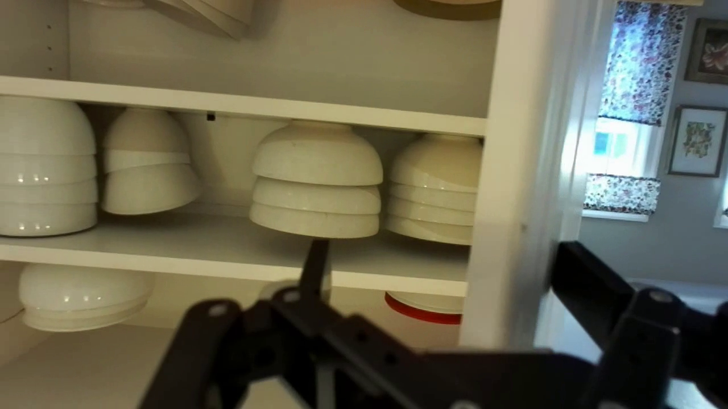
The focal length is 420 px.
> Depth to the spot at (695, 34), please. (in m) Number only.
2.582
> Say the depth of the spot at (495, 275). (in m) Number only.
0.138
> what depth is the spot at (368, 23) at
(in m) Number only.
0.705
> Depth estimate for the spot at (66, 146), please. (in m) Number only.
0.527
